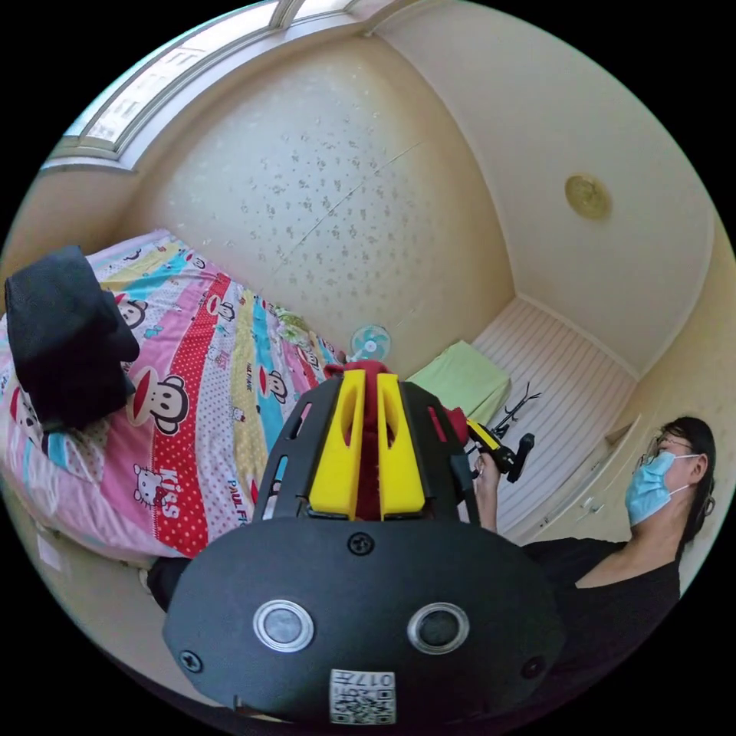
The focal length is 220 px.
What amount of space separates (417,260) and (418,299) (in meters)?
0.382

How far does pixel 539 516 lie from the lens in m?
1.440

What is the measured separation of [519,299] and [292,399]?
311.4cm

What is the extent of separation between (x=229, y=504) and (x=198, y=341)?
550 millimetres

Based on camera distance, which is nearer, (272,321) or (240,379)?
(240,379)

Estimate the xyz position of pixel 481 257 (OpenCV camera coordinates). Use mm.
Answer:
(1176, -1259, 1930)

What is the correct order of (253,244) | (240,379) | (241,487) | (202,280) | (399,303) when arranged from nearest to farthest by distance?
1. (241,487)
2. (240,379)
3. (202,280)
4. (253,244)
5. (399,303)

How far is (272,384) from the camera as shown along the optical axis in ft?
2.608

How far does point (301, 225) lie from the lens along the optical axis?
1205 mm

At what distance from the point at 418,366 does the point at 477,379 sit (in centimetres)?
71.5

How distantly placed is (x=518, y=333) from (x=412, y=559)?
2.980 metres

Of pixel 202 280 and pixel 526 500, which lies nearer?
pixel 202 280

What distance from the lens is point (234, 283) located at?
3.828 feet

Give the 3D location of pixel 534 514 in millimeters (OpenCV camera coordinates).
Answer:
(1641, 1399, 1516)

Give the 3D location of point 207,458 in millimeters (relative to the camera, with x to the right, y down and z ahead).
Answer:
(-354, 178, 363)

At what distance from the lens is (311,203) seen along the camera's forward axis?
113.9 cm

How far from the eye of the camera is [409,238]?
155.9cm

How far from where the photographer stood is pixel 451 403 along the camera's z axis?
2195mm

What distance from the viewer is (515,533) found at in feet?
4.989

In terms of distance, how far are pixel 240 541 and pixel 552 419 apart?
2.635 m

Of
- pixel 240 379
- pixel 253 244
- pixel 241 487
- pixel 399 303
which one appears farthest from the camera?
pixel 399 303

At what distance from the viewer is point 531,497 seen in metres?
1.624
